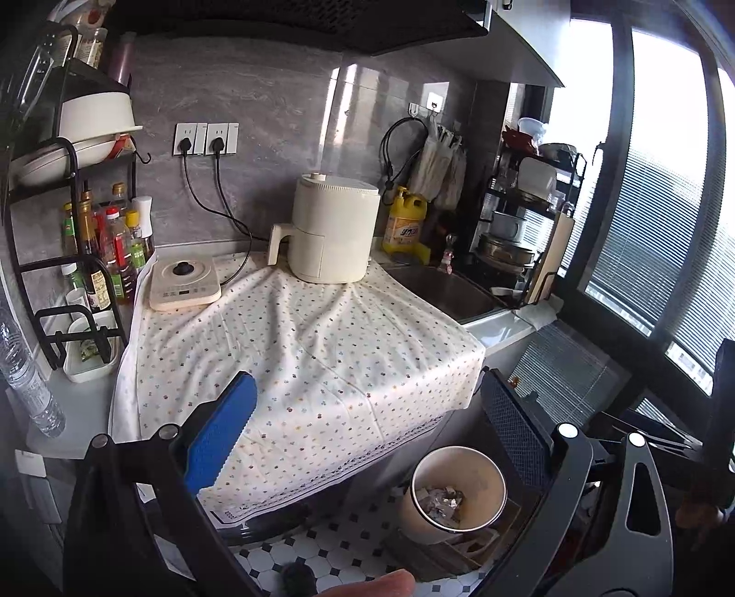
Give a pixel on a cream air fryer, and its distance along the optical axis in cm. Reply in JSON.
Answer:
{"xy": [333, 234], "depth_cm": 65.5}

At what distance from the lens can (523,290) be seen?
2.570 feet

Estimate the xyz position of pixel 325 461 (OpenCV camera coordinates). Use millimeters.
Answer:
(-75, 304, 446)

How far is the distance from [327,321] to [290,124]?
0.56 meters

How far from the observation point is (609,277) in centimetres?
70.5

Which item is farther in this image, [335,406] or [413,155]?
[413,155]

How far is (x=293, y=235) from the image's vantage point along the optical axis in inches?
27.18

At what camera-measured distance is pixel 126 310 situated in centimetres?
45.7

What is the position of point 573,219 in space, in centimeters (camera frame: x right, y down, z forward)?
(68.9, -24.8, 73.6)

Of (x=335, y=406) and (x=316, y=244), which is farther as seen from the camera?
(x=316, y=244)

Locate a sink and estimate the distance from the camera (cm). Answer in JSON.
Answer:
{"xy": [441, 290], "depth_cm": 100.7}

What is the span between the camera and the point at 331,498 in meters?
0.71

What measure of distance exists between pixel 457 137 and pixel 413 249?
1.549ft

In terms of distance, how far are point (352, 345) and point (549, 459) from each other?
487 millimetres

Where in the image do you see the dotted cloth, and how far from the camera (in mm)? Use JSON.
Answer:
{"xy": [294, 354], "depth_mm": 483}

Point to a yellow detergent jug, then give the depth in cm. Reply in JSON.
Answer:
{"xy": [407, 225], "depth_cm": 98.2}

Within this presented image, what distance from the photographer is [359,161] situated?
84.9 centimetres

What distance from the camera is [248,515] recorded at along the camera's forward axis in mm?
406

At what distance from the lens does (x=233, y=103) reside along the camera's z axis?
1.829 ft

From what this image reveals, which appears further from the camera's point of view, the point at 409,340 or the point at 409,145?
the point at 409,145

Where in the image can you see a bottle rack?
[92, 261]

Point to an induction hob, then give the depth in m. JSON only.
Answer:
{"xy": [184, 285], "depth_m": 0.545}

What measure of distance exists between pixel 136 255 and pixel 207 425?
2.242 feet
